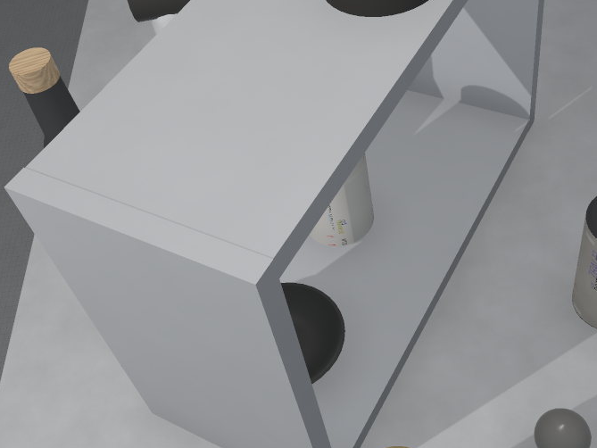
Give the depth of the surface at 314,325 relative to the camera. From the look of it, the surface at 314,325 is 71.8cm from the camera.
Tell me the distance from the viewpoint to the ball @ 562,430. The depth at the ball @ 562,430 is 59.8cm.
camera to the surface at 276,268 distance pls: The camera is separated from the surface at 276,268 by 42.6cm.
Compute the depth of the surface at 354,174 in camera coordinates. Relative to the camera, the surface at 354,174 sits at a depth of 70.8cm.
